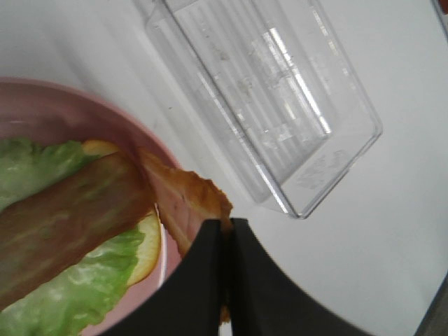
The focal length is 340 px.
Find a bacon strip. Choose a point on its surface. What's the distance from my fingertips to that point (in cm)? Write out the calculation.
Where the fingertips would meet: at (222, 243), depth ≈ 12.1 cm
Bacon strip: at (50, 229), depth ≈ 18.6 cm
Forward = object depth − fingertip depth = 18.6 − 12.1 = 6.5 cm
Right of the fingertips ≈ -9.2 cm
Down from the fingertips ≈ 0.9 cm
Distance = √(forward² + right² + down²) = √(6.5² + (-9.2)² + 0.9²) = 11.3 cm
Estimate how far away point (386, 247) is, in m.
0.387
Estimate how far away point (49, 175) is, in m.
0.193
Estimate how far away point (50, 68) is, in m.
0.224
